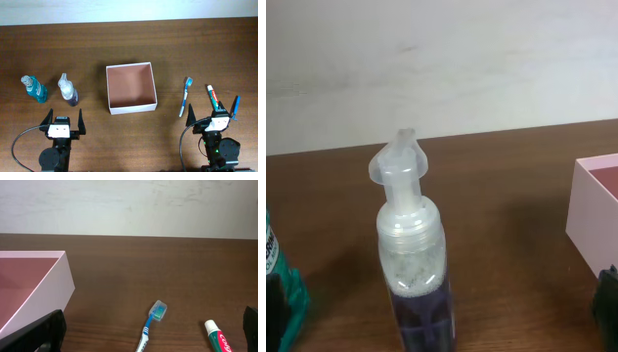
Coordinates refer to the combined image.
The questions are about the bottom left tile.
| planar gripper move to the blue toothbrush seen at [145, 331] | Left: 4 mm; down: 150 mm |
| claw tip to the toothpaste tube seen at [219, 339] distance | 206 mm |
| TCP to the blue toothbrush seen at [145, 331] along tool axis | 127 mm |
